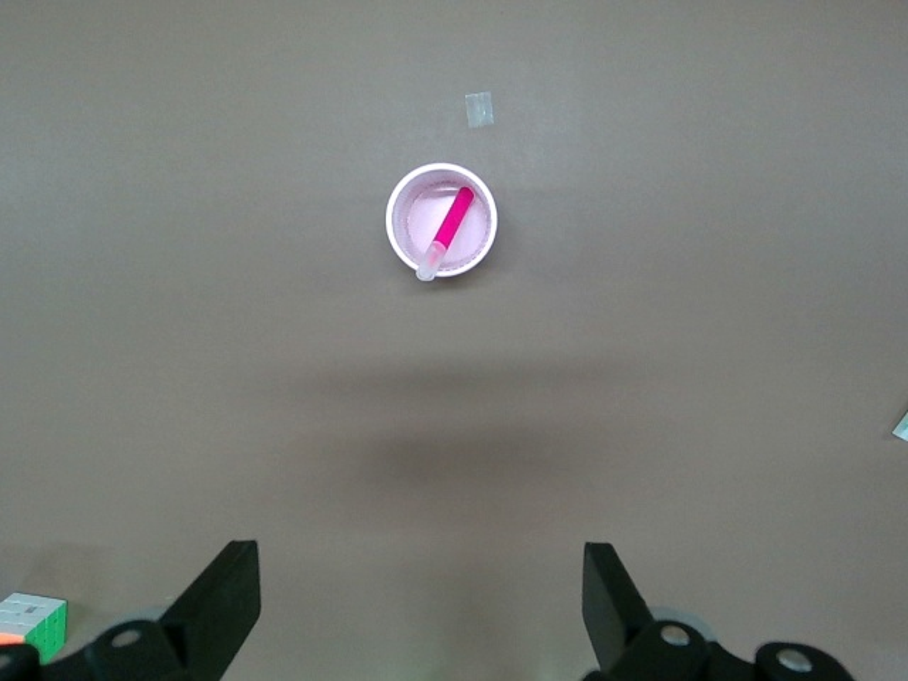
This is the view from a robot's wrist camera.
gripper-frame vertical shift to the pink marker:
99 millimeters up
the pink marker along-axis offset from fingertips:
297 millimeters
